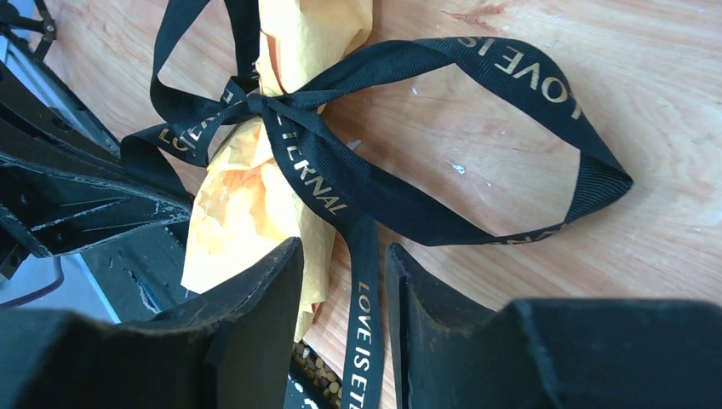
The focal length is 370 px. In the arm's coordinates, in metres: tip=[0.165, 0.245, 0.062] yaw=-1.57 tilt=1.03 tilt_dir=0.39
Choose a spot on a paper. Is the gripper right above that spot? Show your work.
Paper: pixel (251, 212)
Spot straight below the gripper: (398, 239)
Gap right in the image ≈ -0.058 m
Gap up in the image ≈ 0.015 m
Image right, in the arm's axes = (cos(yaw), sin(yaw)) = (cos(-1.57), sin(-1.57)) = (0.001, -1.000)
Image up, in the arm's axes = (-sin(yaw), cos(yaw)) = (1.000, 0.001)
Move = gap right × image right + gap up × image up = -0.058 × (0.001, -1.000) + 0.015 × (1.000, 0.001) = (0.015, 0.058) m
Goal = tip + move = (0.165, 0.245) + (0.015, 0.058) = (0.180, 0.303) m
Distance to move = √(0.015² + 0.058²) = 0.060 m
Lined up (within 0.02 m)? 0.060 ≥ 0.02, so no
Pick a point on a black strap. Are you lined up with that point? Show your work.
Black strap: pixel (352, 193)
Spot straight below the gripper: (398, 239)
Gap right in the image ≈ -0.002 m
Gap up in the image ≈ 0.022 m
Image right, in the arm's axes = (cos(yaw), sin(yaw)) = (cos(-1.57), sin(-1.57)) = (0.001, -1.000)
Image up, in the arm's axes = (-sin(yaw), cos(yaw)) = (1.000, 0.001)
Move = gap right × image right + gap up × image up = -0.002 × (0.001, -1.000) + 0.022 × (1.000, 0.001) = (0.022, 0.002) m
Goal = tip + move = (0.165, 0.245) + (0.022, 0.002) = (0.187, 0.247) m
Distance to move = √(0.022² + 0.002²) = 0.022 m
Lined up (within 0.02 m)? 0.022 ≥ 0.02, so no
